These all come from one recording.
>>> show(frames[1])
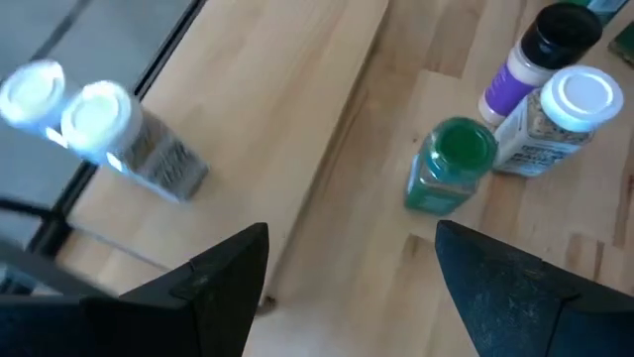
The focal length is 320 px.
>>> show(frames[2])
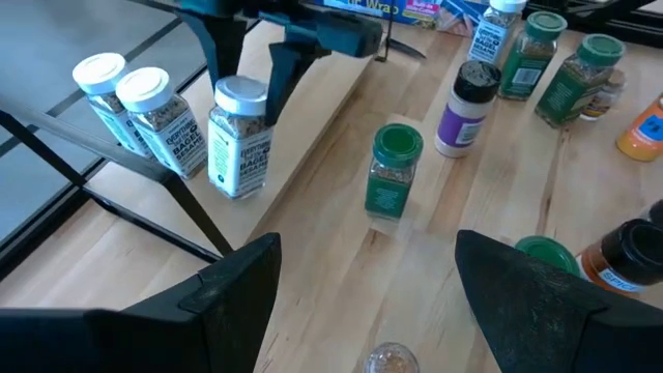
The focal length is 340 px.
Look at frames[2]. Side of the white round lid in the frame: left.
